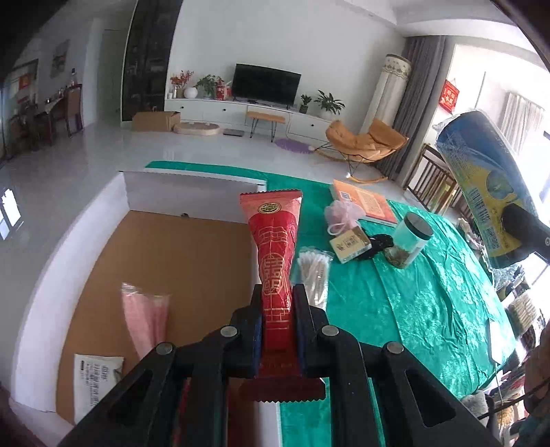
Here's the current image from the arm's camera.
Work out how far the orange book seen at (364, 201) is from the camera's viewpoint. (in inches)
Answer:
From the lens, the orange book seen at (364, 201) is about 24.4in away.
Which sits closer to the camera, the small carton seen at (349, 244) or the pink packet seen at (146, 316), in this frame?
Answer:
Of the small carton seen at (349, 244) and the pink packet seen at (146, 316), the lower depth value goes to the pink packet.
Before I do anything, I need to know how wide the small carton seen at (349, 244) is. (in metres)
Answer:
The real width of the small carton seen at (349, 244) is roughly 0.077m.
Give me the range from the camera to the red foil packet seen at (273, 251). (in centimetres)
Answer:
In camera coordinates, the red foil packet seen at (273, 251) has a depth of 11.1cm.
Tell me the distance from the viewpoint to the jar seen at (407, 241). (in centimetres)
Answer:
The jar seen at (407, 241) has a depth from the camera of 42.0cm.
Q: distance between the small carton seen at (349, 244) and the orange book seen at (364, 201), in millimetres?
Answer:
The segment joining the small carton seen at (349, 244) and the orange book seen at (364, 201) has a length of 264mm.
